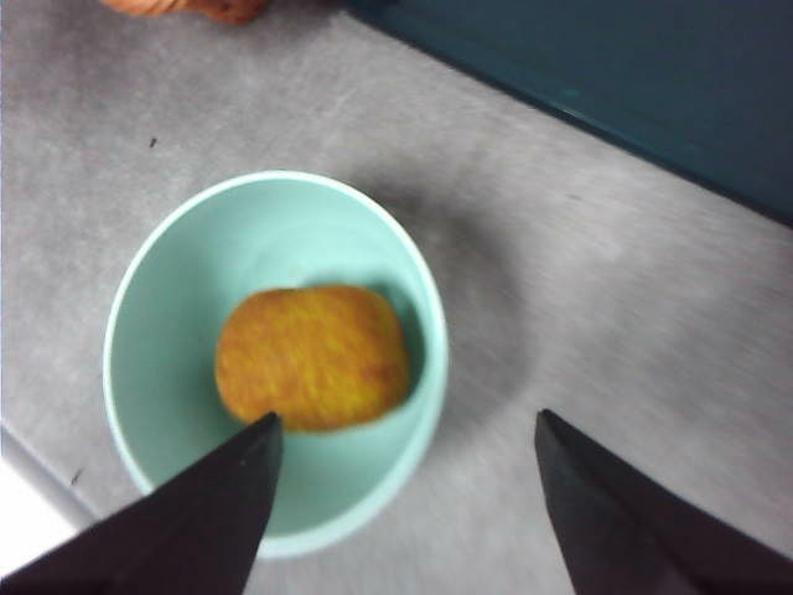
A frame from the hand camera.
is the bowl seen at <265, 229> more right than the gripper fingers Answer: No.
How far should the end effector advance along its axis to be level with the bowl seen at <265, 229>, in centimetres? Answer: 10.4 centimetres.
